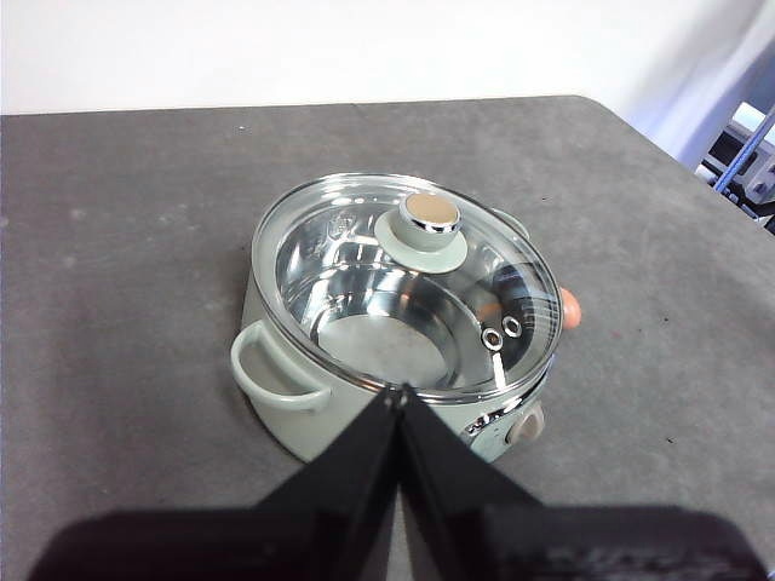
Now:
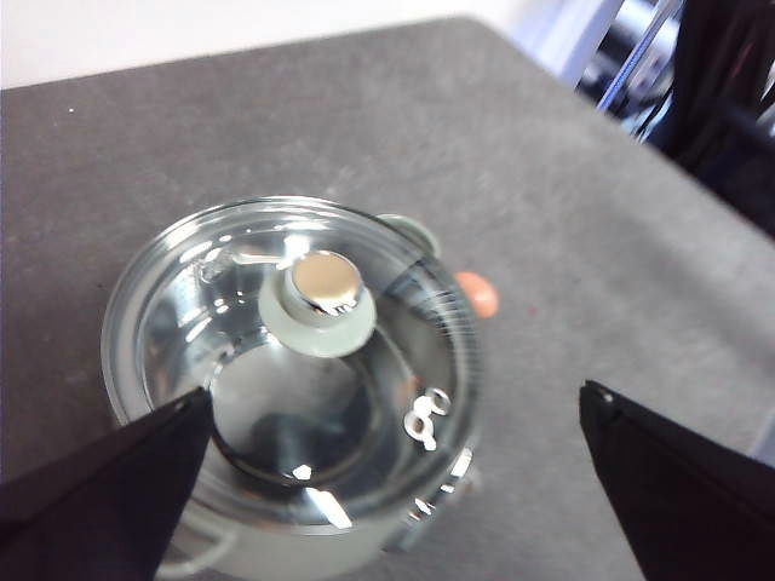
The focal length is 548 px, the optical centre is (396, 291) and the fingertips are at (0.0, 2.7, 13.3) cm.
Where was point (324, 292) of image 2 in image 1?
[429, 219]
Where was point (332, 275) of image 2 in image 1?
[436, 209]
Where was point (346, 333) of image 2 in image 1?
[441, 256]
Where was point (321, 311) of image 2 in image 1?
[424, 229]
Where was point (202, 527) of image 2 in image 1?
[307, 380]
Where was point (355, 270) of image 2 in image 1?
[454, 209]
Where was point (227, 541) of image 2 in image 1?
[325, 391]
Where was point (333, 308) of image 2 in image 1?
[434, 228]
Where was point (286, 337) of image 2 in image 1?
[393, 252]
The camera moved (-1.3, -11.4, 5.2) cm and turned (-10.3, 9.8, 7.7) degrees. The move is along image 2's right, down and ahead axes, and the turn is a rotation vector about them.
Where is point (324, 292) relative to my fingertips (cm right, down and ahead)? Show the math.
Match in image 1: (429, 219)
Lens distortion: small
With the camera's turn undone = (429, 219) rotated by (10.3, -9.8, -7.7) degrees = (317, 117)
Shift in y = 117 − 292 = -175 px
Pixels from centre = 117 − 291 = -174 px
Depth = (focal length × move down − pixels from centre × move ahead) ÷ shift = (548 × (-11.4) − (-174) × 5.2) ÷ (-175) = (-6247.2 − (-904.8)) ÷ (-175) = -5342.4 ÷ (-175) = 30.5 cm
Right of the camera = (x − centre x) × depth ÷ focal length = (324 − 396) × 30.5 ÷ 548 = -4.0 cm
Down from the camera = (y − centre y) × depth ÷ focal length = (292 − 291) × 30.5 ÷ 548 = 0.1 cm
From the fingertips = (right, down, depth) − fingertips = (-4.0, 0.1, 30.5) − (0.0, 2.7, 13.3) = (-4.0, -2.6, 17.2) cm
Is that point where the fingertips would close? no
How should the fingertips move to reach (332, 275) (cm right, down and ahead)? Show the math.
Match in image 1: (436, 209)
Lens distortion: small
With the camera's turn undone = (436, 209) rotated by (10.3, -9.8, -7.7) degrees = (323, 105)
Shift in y = 105 − 275 = -170 px
Pixels from centre = 105 − 291 = -186 px
Depth = (focal length × move down − pixels from centre × move ahead) ÷ shift = (548 × (-11.4) − (-186) × 5.2) ÷ (-170) = (-6247.2 − (-967.2)) ÷ (-170) = -5280 ÷ (-170) = 31.1 cm
Right of the camera = (x − centre x) × depth ÷ focal length = (332 − 396) × 31.1 ÷ 548 = -3.6 cm
Down from the camera = (y − centre y) × depth ÷ focal length = (275 − 291) × 31.1 ÷ 548 = -0.9 cm
From the fingertips = (right, down, depth) − fingertips = (-3.6, -0.9, 31.1) − (0.0, 2.7, 13.3) = (-3.6, -3.6, 17.8) cm
Is that point where the fingertips would close? no
